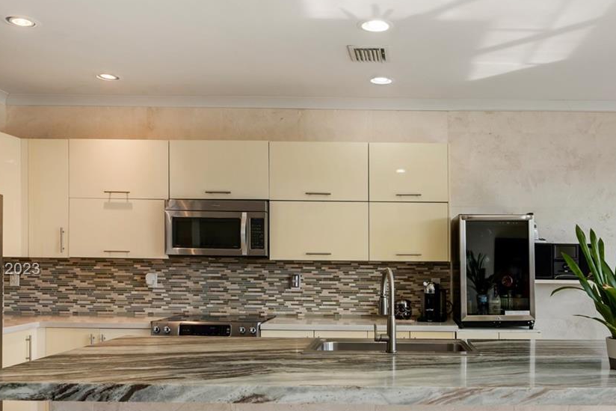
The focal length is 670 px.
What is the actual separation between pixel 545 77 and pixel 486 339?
5.85 ft

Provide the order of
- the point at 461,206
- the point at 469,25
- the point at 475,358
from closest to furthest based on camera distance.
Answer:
the point at 475,358 < the point at 469,25 < the point at 461,206

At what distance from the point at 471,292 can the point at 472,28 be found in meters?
1.83

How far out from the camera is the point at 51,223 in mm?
5061

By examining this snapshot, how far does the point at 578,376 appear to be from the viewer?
2.14 metres

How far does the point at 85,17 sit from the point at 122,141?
1.48m

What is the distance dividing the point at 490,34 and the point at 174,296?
3047 millimetres

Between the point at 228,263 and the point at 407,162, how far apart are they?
62.2 inches

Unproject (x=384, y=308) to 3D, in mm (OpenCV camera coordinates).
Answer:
(558, 748, 4770)

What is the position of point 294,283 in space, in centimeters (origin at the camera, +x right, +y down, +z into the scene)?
(-10, 60, 514)

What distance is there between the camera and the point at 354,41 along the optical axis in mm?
3807

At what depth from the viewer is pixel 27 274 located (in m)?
5.41

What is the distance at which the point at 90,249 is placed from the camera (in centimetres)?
503

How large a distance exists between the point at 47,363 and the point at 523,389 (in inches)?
68.1

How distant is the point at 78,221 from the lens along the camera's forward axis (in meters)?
5.05

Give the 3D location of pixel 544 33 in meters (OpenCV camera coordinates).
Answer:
(1.27, -0.92, 3.56)

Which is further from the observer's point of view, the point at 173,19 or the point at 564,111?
the point at 564,111

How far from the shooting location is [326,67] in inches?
170

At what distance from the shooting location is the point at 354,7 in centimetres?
333

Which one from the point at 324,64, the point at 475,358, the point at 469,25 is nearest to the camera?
the point at 475,358

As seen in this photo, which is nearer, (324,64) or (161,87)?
(324,64)

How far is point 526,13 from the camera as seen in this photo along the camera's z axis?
10.8ft

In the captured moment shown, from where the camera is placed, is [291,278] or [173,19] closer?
[173,19]
